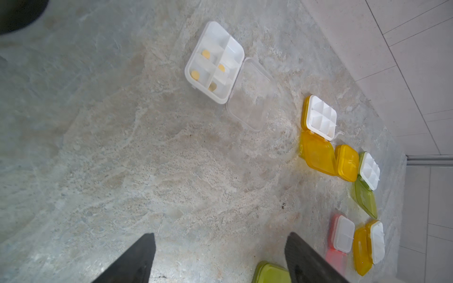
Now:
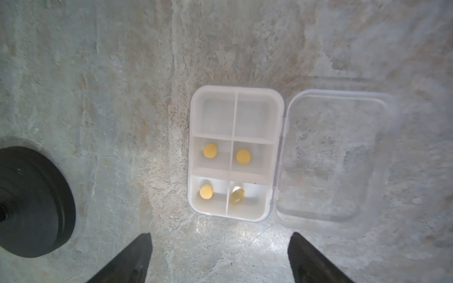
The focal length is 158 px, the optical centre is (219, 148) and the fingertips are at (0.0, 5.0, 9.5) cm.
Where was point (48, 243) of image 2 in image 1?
out of view
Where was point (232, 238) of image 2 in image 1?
[197, 117]
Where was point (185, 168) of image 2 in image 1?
[184, 56]
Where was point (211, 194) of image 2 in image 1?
[197, 78]
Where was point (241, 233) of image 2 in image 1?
[203, 116]
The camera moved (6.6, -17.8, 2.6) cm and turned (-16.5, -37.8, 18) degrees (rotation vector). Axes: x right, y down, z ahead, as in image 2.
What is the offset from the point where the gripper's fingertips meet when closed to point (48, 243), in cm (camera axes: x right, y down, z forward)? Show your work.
Same point in image 1: out of view, so can't triangulate
Estimated depth ~ 15.8 cm
Right of the camera ~ -17.3 cm
Down from the camera ~ 8.9 cm
From the fingertips = (right, down, depth) - fingertips = (-17.3, 8.9, 15.8) - (0.0, 5.0, 9.5) = (-17.3, 3.9, 6.3) cm
Between the fingers? no
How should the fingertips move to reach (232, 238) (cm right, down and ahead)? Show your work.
Same point in image 1: (197, 117)
Lens distortion: small
Without the rotation = (197, 117) rotated by (16.5, 37.8, -18) degrees = (292, 49)
Shift in y = 49 - 238 = -189 px
Pixels from centre = 49 - 148 = -99 px
Depth = (focal length * move down - pixels from centre * move ahead) / shift = (158 * (-17.8) - (-99) * 2.6) / (-189) = (-2812.4 - (-257.4)) / (-189) = -2555 / (-189) = 13.5 cm
Right of the camera ~ 1.1 cm
Down from the camera ~ 7.2 cm
From the fingertips = (right, down, depth) - fingertips = (1.1, 7.2, 13.5) - (0.0, 5.0, 9.5) = (1.1, 2.2, 4.0) cm
Between the fingers? no
